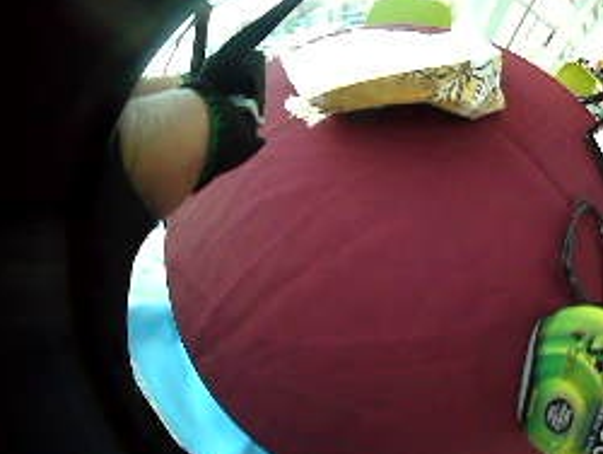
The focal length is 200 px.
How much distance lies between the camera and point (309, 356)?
115 millimetres

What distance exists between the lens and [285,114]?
200mm

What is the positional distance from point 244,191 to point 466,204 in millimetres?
185

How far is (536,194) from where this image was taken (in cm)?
7.7

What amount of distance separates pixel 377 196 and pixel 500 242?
0.10m

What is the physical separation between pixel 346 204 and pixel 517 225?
0.13 m

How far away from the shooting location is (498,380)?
5.4cm

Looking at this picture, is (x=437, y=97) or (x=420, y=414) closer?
(x=420, y=414)

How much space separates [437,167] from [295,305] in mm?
145

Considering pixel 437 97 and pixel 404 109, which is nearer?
pixel 437 97

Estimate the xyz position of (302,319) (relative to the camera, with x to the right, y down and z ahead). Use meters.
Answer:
(-0.003, 0.059, 0.124)

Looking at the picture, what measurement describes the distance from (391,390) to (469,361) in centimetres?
5.4

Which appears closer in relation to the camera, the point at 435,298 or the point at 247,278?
the point at 435,298

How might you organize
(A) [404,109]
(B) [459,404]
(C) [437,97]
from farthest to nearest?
(A) [404,109] > (C) [437,97] > (B) [459,404]

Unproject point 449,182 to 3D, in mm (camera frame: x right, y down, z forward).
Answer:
(104, -36, 113)

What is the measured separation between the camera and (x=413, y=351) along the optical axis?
89mm

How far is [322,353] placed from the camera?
0.11m

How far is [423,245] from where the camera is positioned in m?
0.11

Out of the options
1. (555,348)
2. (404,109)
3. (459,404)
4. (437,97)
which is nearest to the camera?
(555,348)

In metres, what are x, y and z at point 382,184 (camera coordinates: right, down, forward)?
(0.056, -0.031, 0.133)

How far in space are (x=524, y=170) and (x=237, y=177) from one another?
27.3cm

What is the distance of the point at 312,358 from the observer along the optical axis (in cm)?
11.4

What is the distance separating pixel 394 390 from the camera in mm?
86
